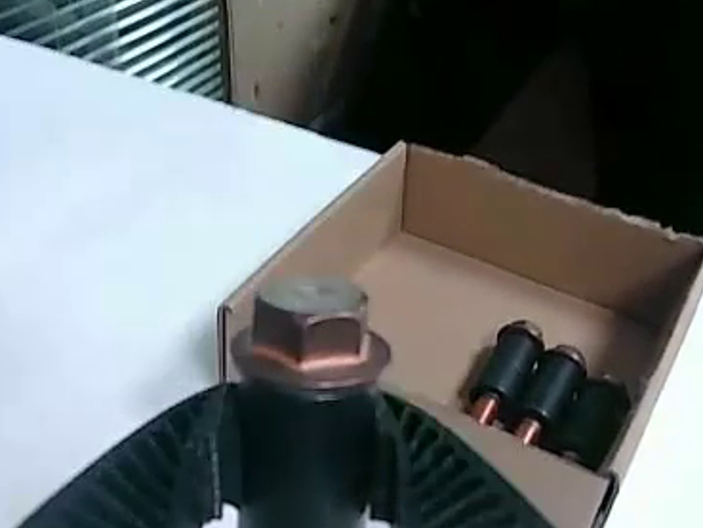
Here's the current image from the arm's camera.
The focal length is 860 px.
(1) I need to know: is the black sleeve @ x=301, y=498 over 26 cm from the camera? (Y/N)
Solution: N
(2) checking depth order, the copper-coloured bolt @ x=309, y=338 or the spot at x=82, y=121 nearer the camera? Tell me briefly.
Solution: The copper-coloured bolt @ x=309, y=338 is closer to the camera.
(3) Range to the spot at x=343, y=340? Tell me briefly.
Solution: Around 12.1 cm.
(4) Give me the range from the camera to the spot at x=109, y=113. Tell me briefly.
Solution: The spot at x=109, y=113 sits about 53.9 cm away.
